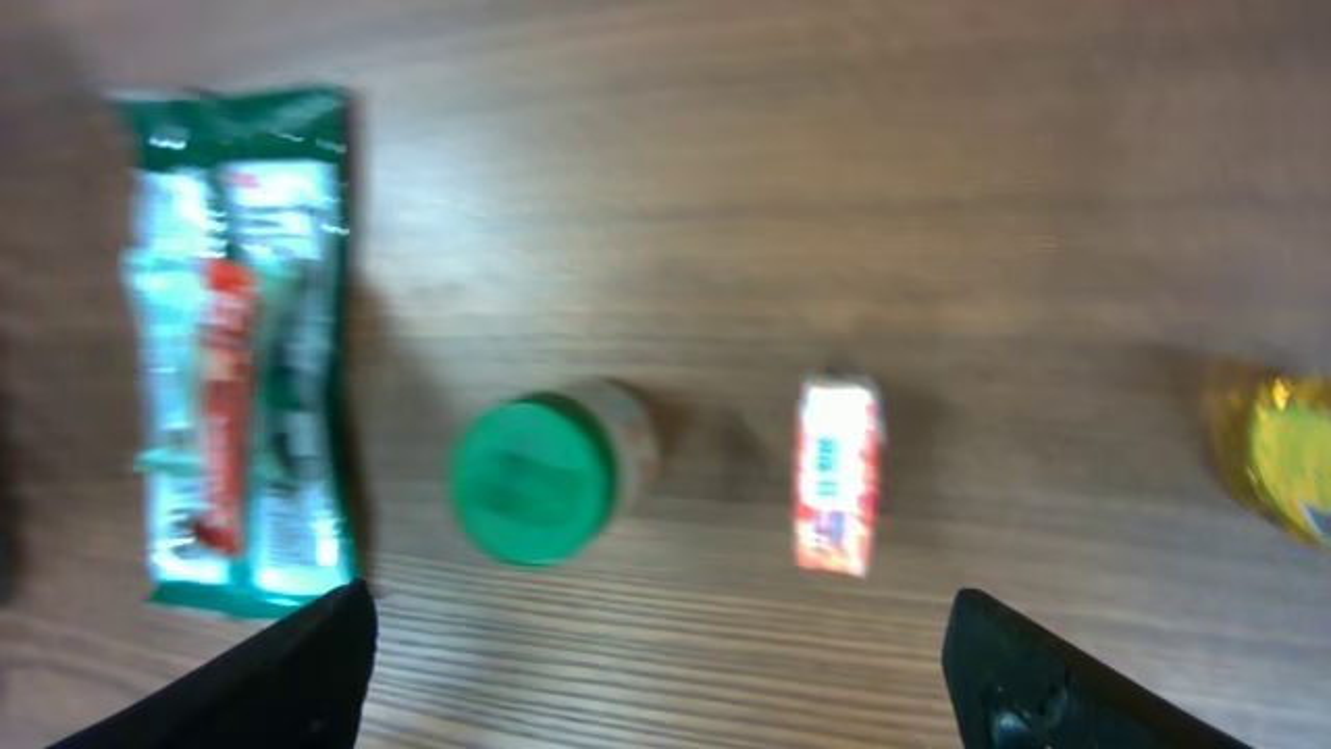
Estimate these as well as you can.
Input: Tell me the width of the green-lidded jar at pixel (556, 456) in the real world. I need it in centimetres. Use a full sentence.
Output: From the image, the width of the green-lidded jar at pixel (556, 456) is estimated at 6.1 centimeters.
Input: Check the length of the green-lidded jar at pixel (556, 456). I need it in centimetres. Use a full sentence.
Output: Based on the photo, the length of the green-lidded jar at pixel (556, 456) is estimated at 9.1 centimeters.
